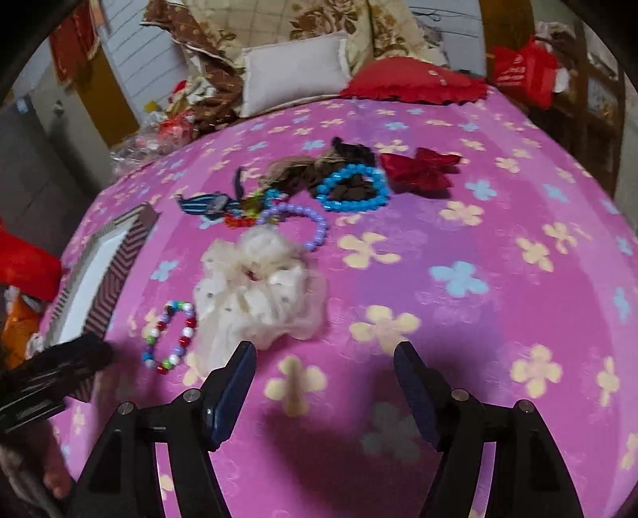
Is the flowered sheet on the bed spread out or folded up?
Spread out

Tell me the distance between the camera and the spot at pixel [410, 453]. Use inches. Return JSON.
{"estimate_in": 4.3}

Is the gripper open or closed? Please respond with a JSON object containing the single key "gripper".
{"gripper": "open"}

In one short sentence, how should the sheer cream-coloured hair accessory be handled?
It should be grasped gently by its gathered centre so that the delicate fabric does not snag or tear.

